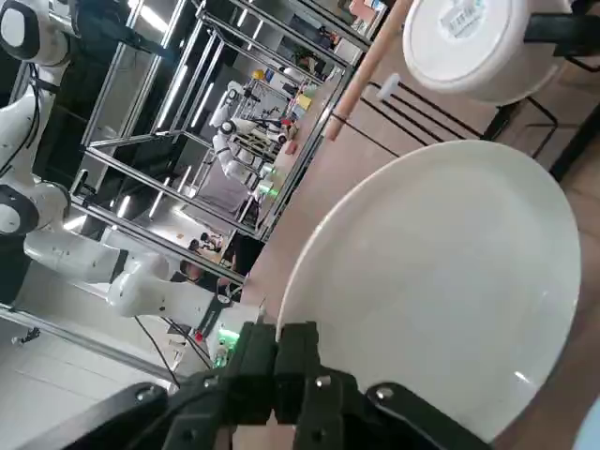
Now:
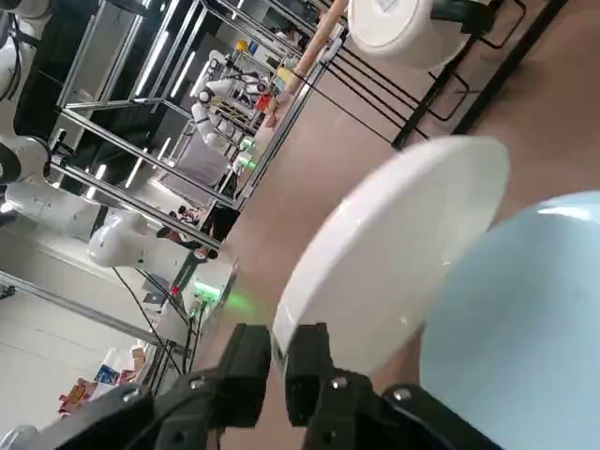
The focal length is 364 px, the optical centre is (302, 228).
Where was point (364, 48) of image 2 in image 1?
[426, 83]
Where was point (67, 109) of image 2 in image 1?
[91, 147]
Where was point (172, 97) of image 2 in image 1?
[191, 127]
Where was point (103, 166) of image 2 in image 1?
[127, 197]
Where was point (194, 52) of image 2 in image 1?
[212, 84]
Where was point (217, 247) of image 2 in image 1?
[240, 282]
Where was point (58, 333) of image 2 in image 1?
[85, 365]
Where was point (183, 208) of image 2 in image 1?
[205, 235]
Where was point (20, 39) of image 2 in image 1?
[39, 87]
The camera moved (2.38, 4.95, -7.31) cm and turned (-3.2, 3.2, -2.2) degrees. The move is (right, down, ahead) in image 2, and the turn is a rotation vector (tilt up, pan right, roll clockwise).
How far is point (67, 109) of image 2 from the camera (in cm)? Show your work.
Match in image 1: (91, 147)
Lens distortion: small
Without the rotation = (91, 147) rotated by (3.2, -3.2, 2.2) degrees = (63, 113)
Disparity in x = 63 − 67 = -4 px, too small to triangulate
Depth by eye ≈ 206.7 cm
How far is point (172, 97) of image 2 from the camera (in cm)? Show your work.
Match in image 1: (191, 127)
Lens distortion: small
Without the rotation = (191, 127) rotated by (3.2, -3.2, 2.2) degrees = (171, 98)
Disparity in x = 171 − 172 = -1 px, too small to triangulate
Depth by eye ≈ 476.8 cm
